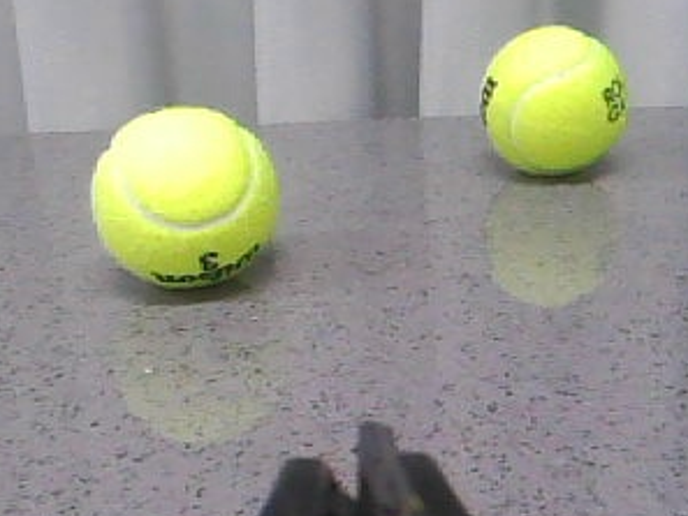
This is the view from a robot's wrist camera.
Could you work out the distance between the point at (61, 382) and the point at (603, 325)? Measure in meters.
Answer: I get 0.179 meters.
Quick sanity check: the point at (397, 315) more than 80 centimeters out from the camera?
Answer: No
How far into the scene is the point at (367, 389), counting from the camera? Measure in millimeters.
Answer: Around 347 millimeters.
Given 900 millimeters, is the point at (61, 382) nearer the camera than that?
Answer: Yes
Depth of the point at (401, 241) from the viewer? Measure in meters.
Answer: Approximately 0.467 meters.
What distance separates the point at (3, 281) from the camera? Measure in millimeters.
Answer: 455 millimeters.
